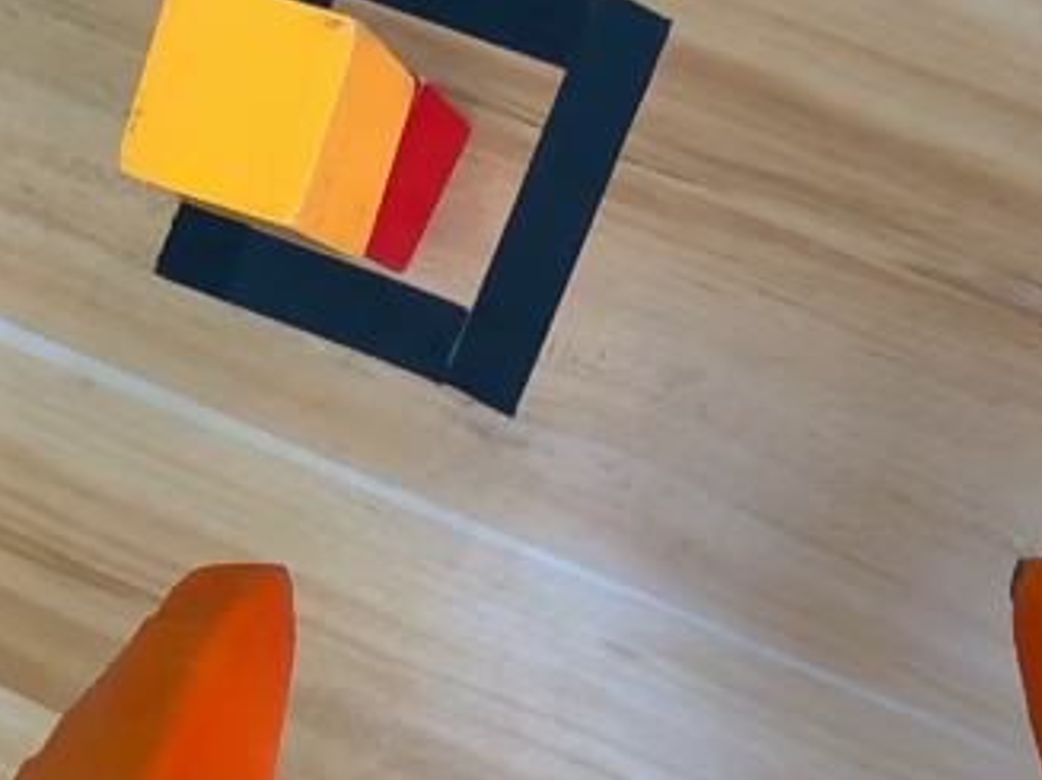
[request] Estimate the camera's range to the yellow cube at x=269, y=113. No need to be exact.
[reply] 23 cm
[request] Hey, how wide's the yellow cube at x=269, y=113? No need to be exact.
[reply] 5 cm
